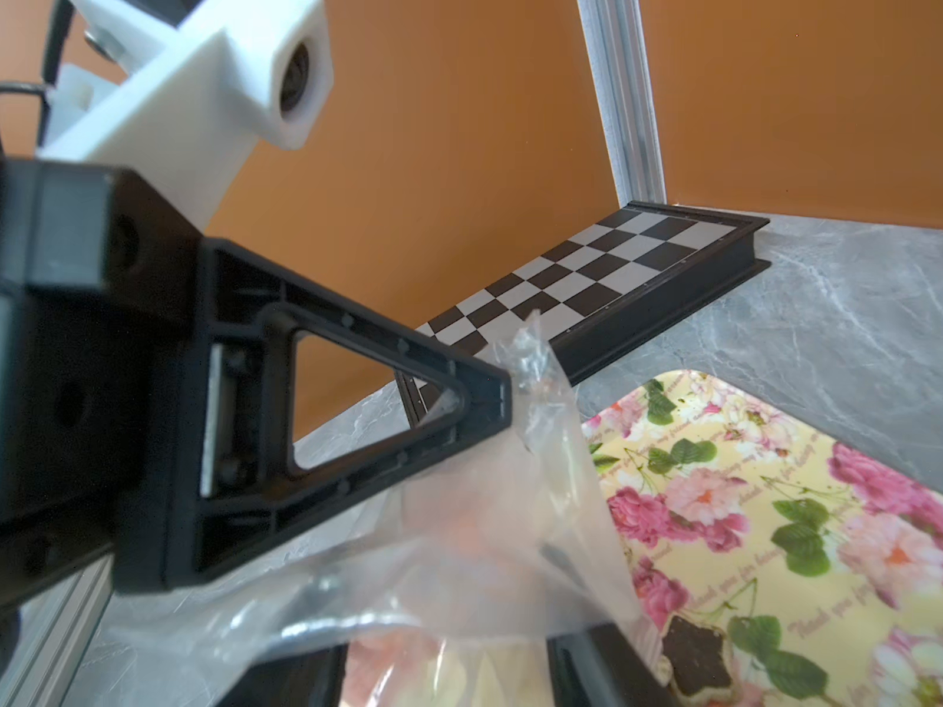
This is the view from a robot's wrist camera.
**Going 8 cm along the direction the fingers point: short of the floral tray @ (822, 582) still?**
Nope.

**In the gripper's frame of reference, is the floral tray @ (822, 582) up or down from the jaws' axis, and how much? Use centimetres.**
6.3 cm down in the wrist view.

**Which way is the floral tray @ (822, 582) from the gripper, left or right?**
I'm going with right.

